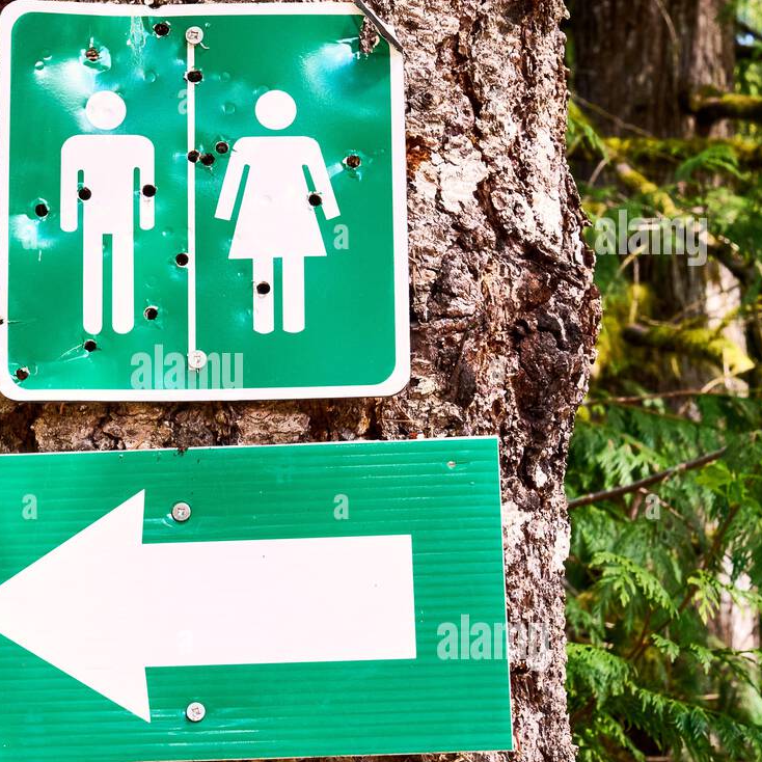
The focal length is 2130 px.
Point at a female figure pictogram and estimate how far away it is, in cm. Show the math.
Position in the image: (276, 210)
Endpoints: (273, 328), (276, 91)
Size in pixels = √((276 - 273)² + (328 - 91)²) = 237 px
True size ≈ 16.3 cm
Distance = focal length × true size / size in pixels = 2130 × 16.3 / 237 = 146.5 cm
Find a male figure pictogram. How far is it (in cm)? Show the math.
Position in the image: (107, 207)
Endpoints: (104, 91), (115, 331)
Size in pixels = √((115 - 104)² + (331 - 91)²) = 240 px
True size ≈ 16.5 cm
Distance = focal length × true size / size in pixels = 2130 × 16.5 / 240 = 146.4 cm
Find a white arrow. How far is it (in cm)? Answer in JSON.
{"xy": [200, 605], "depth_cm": 143.1}
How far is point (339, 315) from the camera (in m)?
1.459
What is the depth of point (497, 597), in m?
1.452
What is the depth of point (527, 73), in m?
1.535
